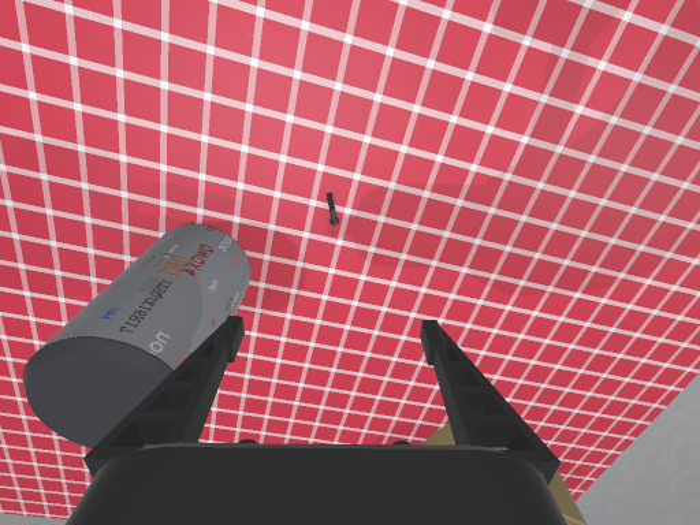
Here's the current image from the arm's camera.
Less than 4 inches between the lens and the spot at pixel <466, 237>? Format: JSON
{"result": false}

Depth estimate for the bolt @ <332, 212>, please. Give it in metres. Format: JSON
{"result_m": 0.230}

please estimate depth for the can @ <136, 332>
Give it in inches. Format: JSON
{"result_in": 5.5}

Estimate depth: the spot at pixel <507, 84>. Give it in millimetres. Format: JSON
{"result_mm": 202}

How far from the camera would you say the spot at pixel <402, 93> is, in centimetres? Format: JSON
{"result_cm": 20.3}

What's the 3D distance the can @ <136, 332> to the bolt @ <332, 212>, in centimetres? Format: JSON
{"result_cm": 13.1}

